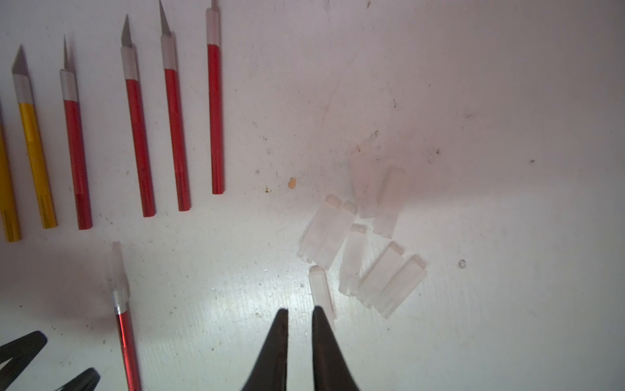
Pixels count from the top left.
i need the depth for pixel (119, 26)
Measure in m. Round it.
0.16
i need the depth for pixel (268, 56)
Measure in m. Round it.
0.15
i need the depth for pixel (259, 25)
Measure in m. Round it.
0.15
